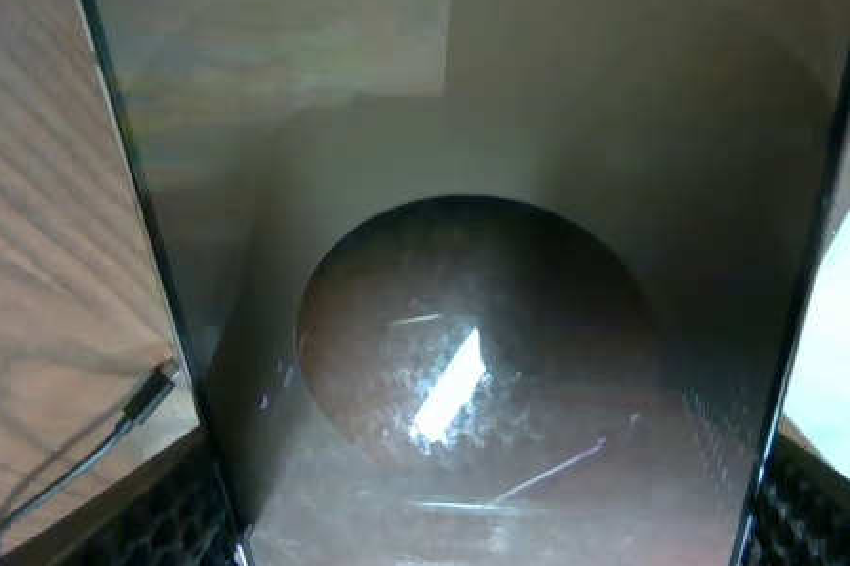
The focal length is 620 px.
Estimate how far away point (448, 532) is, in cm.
8.9
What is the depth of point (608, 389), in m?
0.078
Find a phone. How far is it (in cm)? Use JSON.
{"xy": [485, 117], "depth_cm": 6.5}
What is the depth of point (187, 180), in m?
0.070
